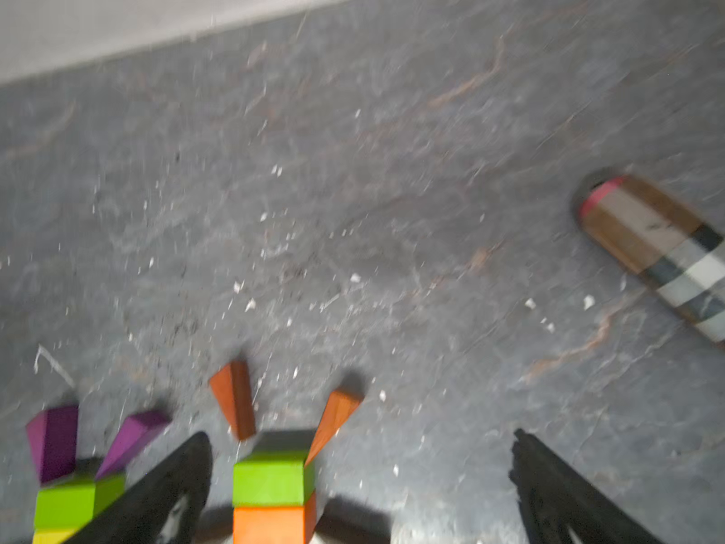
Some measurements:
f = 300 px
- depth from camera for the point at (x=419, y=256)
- 0.294 m
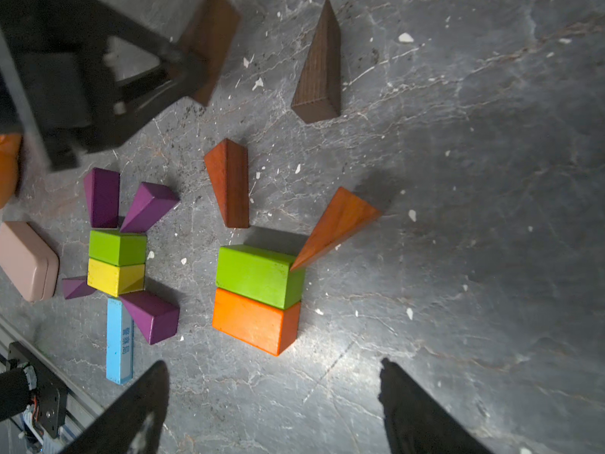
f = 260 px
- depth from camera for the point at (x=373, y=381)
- 0.175 m
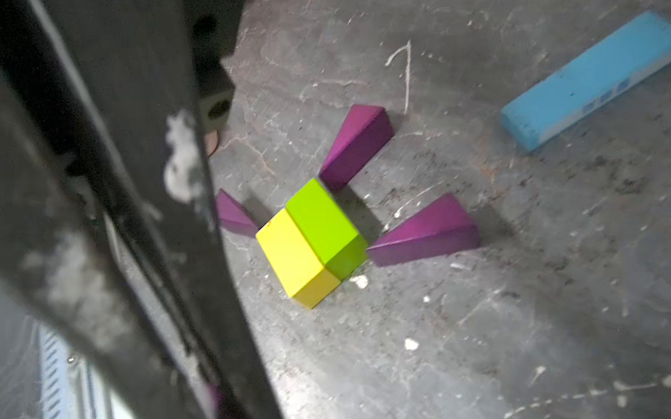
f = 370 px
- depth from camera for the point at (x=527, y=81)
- 0.268 m
